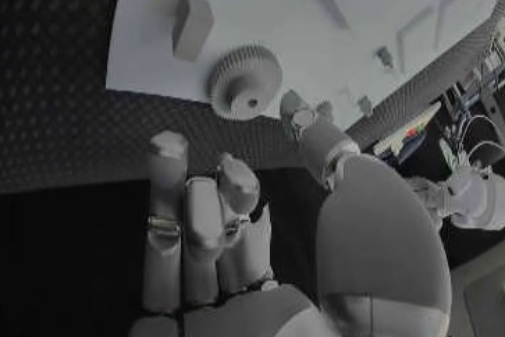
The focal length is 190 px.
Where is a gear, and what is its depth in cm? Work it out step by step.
Position in the image: (244, 80)
Endpoints: (216, 111), (273, 54)
Size in pixels = √((273 − 216)² + (111 − 54)²) = 81 px
Physical size ≈ 5.6 cm
Distance = focal length × physical size ÷ size in pixels = 190 × 5.6 ÷ 81 = 13.1 cm
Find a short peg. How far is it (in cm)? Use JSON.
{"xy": [194, 21], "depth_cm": 6.3}
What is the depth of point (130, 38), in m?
0.07
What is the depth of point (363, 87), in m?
0.24
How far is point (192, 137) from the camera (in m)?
0.18
